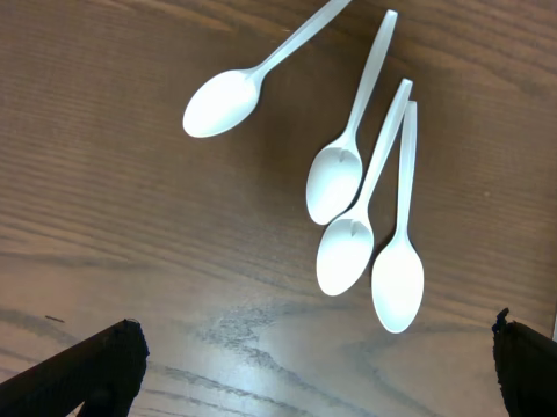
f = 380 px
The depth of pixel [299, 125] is 11.0 in.
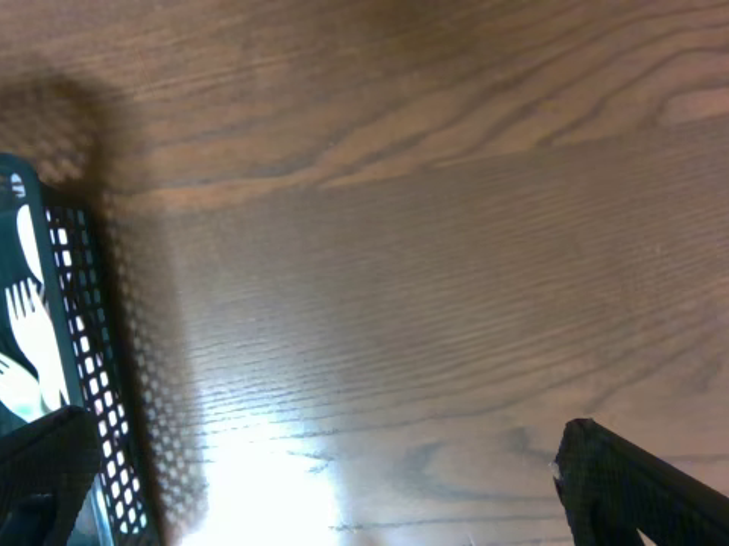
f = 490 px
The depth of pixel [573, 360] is 13.2 in.
